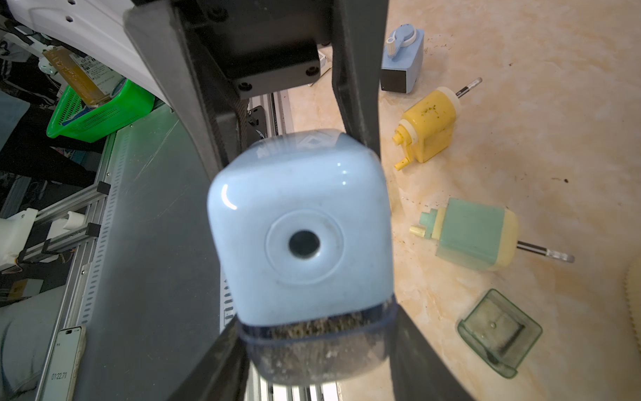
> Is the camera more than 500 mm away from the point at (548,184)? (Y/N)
N.
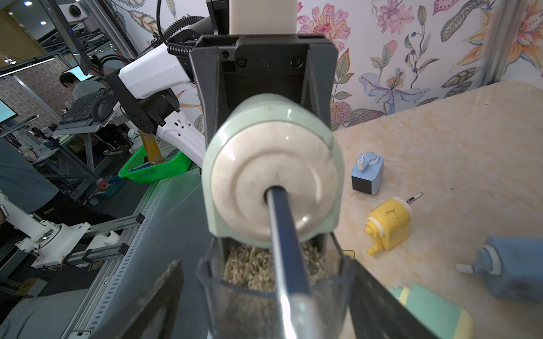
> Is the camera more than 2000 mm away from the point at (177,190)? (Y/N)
N.
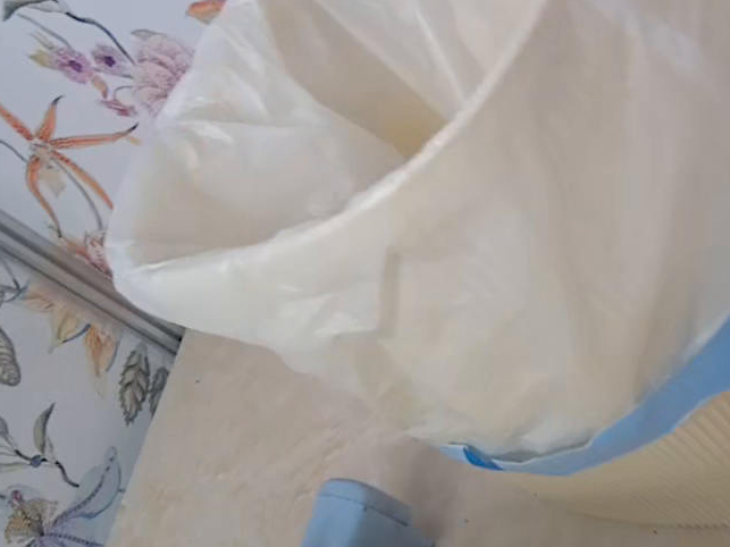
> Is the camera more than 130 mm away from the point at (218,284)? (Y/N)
Y.
